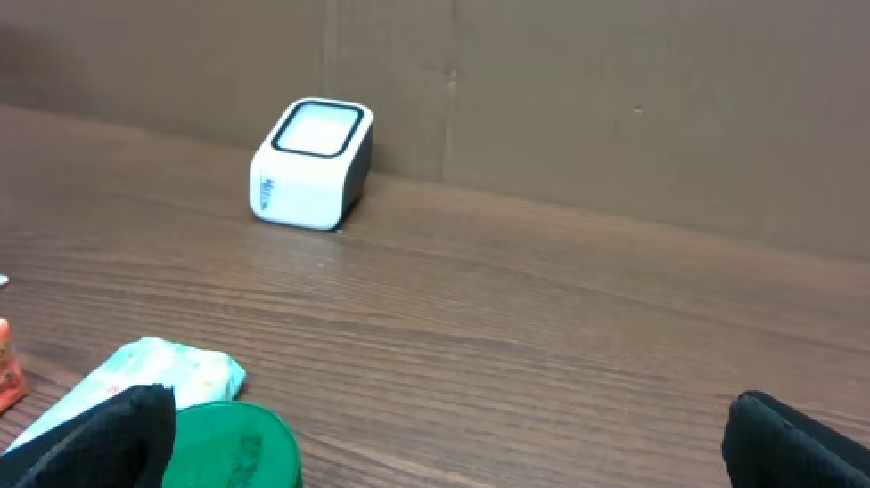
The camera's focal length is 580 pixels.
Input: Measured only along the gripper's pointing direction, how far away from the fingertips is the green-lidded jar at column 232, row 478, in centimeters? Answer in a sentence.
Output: The along-axis distance from the fingertips to the green-lidded jar at column 232, row 478 works out to 6.8 centimeters.
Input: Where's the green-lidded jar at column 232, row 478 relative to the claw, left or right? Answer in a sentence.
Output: With respect to the fingers, the green-lidded jar at column 232, row 478 is located on the left.
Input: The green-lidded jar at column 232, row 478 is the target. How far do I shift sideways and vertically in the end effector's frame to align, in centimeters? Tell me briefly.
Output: The gripper should go 7.5 centimeters left and 9.6 centimeters down.
